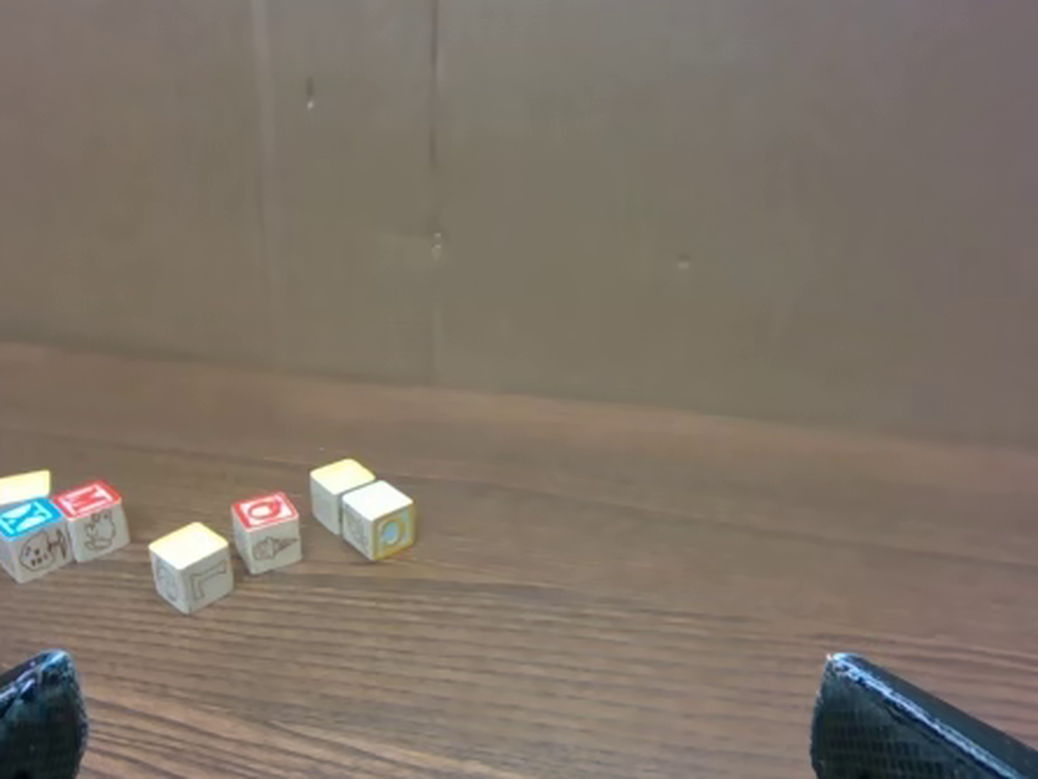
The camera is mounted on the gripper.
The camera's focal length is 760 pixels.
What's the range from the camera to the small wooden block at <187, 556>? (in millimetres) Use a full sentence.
The z-distance from the camera to the small wooden block at <187, 556> is 379 millimetres.

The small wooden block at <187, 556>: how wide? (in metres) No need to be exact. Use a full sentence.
A gripper closing on the small wooden block at <187, 556> needs an opening of about 0.04 metres.

